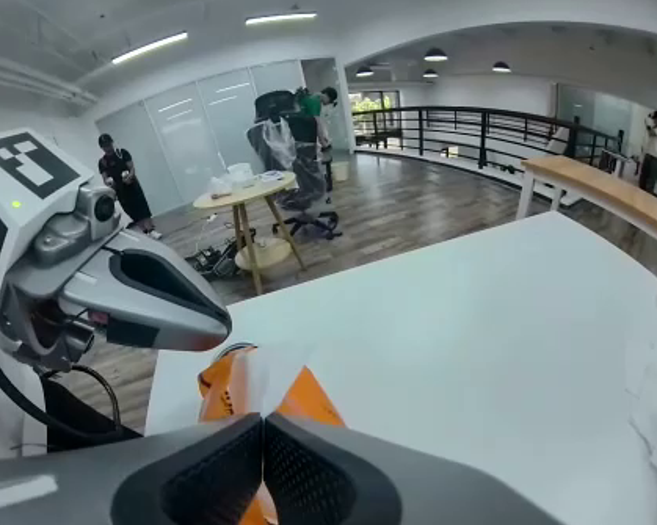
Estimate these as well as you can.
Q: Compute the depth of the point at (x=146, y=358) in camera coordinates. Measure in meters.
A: The camera is 1.14 m from the point at (x=146, y=358).
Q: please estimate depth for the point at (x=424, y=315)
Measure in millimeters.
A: That's 279 mm.
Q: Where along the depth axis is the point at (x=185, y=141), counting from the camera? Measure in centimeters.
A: It's 378 cm away.
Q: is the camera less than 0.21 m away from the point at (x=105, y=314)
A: Yes.
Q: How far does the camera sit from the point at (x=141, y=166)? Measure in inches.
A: Close to 142 in.
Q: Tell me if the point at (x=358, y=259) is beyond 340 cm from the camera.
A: No.
